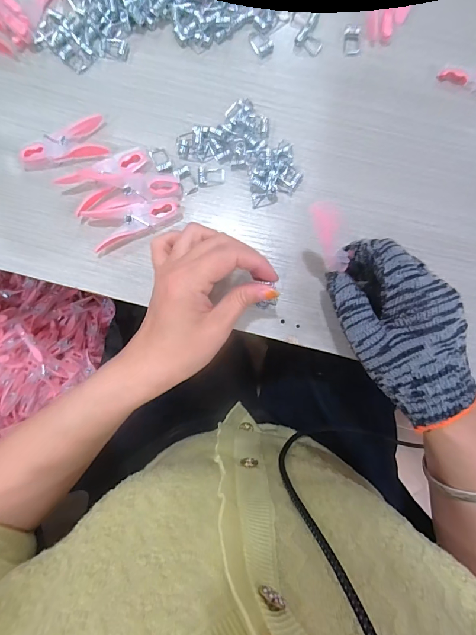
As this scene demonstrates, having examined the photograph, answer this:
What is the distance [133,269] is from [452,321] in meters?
0.25

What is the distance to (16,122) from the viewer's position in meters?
0.32

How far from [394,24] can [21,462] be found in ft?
1.57

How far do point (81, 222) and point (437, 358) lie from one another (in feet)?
0.98

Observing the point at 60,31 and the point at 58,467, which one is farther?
the point at 60,31

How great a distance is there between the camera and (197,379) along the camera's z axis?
0.46 meters

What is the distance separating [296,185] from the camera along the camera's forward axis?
29.8 centimetres

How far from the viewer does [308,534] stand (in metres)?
0.21

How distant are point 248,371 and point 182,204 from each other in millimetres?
235

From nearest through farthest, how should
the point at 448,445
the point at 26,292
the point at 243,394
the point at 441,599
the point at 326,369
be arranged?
the point at 441,599
the point at 448,445
the point at 326,369
the point at 243,394
the point at 26,292

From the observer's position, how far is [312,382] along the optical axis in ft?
1.34

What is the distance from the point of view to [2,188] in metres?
0.31

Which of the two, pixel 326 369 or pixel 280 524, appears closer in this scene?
pixel 280 524

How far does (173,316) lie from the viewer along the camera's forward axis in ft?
0.76

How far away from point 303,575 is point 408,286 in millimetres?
179

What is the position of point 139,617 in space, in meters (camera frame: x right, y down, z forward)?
(-0.045, 0.135, 0.156)

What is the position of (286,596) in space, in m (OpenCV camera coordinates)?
(0.025, 0.144, 0.178)

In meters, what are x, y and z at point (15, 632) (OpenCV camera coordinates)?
(-0.110, 0.155, 0.171)

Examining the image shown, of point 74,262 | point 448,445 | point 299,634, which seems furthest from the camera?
point 74,262

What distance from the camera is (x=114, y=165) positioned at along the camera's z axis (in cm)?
29.4

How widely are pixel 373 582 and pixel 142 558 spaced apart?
0.12m

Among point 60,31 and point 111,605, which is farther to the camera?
point 60,31

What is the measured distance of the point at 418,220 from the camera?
0.974ft
